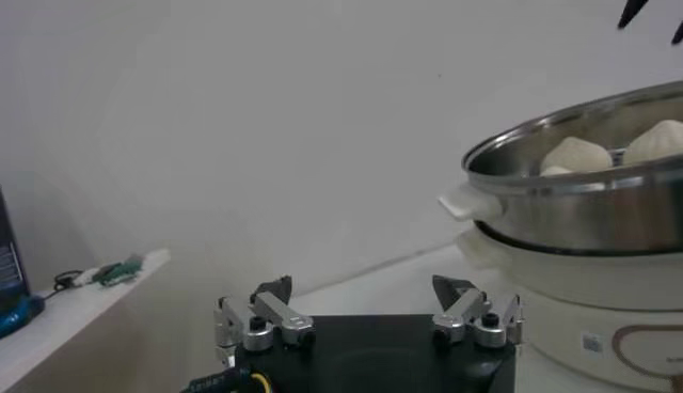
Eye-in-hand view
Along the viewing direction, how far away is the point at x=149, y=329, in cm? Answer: 79.3 centimetres
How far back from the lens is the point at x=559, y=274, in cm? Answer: 31.4 centimetres
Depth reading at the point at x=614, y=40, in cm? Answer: 61.9 centimetres
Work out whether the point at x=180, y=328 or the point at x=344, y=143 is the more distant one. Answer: The point at x=180, y=328
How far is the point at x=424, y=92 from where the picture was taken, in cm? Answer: 65.5 centimetres
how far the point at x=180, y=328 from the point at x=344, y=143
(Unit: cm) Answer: 55.3 centimetres
